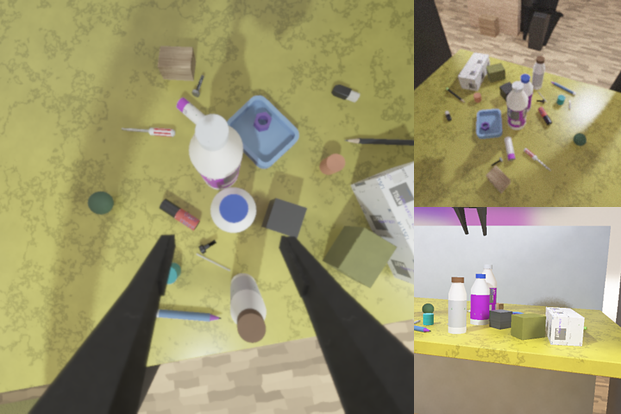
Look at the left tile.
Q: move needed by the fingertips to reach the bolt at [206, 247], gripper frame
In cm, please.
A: left 1.5 centimeters, then down 15.8 centimeters, then forward 19.0 centimeters
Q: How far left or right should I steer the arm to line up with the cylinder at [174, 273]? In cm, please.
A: left 6.5 centimeters
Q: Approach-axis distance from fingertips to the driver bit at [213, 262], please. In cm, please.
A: 18.4 centimeters
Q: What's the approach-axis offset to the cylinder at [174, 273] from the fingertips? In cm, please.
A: 15.8 centimeters
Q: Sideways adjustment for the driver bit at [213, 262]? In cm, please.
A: left 0.4 centimeters
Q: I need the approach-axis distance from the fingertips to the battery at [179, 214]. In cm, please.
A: 21.3 centimeters
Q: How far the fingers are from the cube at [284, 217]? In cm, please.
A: 22.2 centimeters
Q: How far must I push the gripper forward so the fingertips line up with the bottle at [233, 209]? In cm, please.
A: 10.1 centimeters
